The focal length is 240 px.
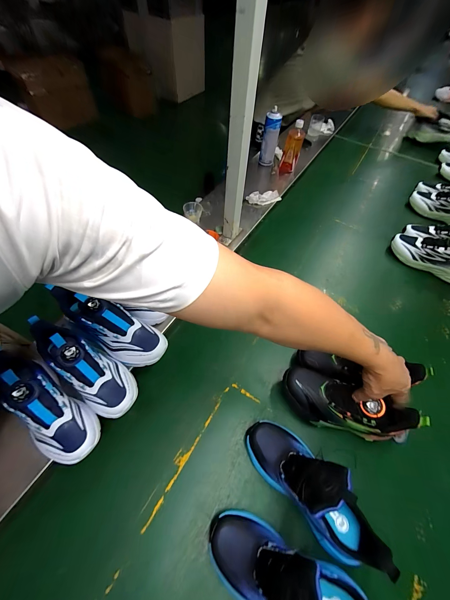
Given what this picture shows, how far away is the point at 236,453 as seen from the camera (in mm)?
495

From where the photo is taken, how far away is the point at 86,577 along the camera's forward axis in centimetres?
39.2

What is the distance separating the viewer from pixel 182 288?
21.4 cm

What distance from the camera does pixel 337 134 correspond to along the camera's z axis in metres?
1.368

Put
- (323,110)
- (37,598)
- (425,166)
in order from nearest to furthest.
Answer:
(37,598) < (425,166) < (323,110)

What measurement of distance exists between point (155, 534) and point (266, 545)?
7.68 inches

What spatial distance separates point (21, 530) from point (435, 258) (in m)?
1.186

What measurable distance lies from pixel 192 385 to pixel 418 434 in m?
0.505

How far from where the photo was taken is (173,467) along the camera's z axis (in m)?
0.511

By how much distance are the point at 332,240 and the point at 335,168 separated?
0.642m

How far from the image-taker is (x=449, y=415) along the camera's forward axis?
1.777 ft

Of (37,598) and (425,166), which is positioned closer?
(37,598)

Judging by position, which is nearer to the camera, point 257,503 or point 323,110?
point 257,503

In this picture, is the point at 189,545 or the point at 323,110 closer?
the point at 189,545

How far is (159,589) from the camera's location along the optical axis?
0.390m

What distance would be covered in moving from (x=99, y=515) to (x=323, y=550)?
0.400m

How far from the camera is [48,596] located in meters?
0.378

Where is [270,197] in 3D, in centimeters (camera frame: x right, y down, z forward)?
(17.2, -39.1, 93.5)

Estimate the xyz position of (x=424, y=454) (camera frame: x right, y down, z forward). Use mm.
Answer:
(410, 316, 502)

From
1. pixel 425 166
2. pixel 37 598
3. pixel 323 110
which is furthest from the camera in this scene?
pixel 323 110

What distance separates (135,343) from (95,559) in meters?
0.359

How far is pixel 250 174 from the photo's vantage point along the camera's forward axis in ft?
3.606

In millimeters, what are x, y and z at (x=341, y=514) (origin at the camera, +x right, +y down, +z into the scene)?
(199, 367, 419)
